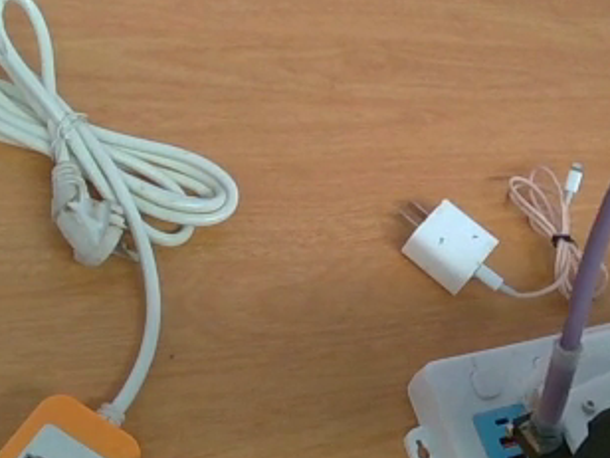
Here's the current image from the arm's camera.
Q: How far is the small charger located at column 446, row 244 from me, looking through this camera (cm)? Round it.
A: about 45cm
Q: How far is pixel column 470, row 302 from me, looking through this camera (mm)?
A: about 463mm
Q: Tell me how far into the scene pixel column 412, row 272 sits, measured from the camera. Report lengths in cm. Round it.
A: about 46cm
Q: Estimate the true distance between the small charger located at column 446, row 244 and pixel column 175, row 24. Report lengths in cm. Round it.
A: about 24cm
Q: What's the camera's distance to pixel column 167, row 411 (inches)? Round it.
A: about 15in
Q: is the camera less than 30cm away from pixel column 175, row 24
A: no
